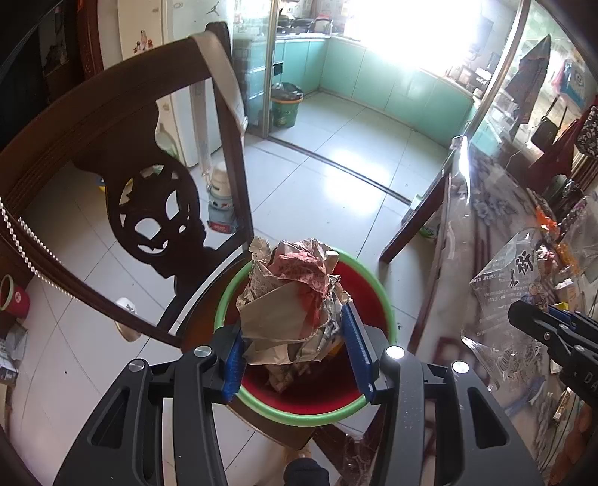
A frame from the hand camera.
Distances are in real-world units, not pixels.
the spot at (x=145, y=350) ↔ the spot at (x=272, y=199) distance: 1.024m
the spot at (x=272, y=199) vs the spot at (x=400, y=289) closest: The spot at (x=400, y=289)
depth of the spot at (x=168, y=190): 0.310m
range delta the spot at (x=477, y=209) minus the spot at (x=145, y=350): -0.428m
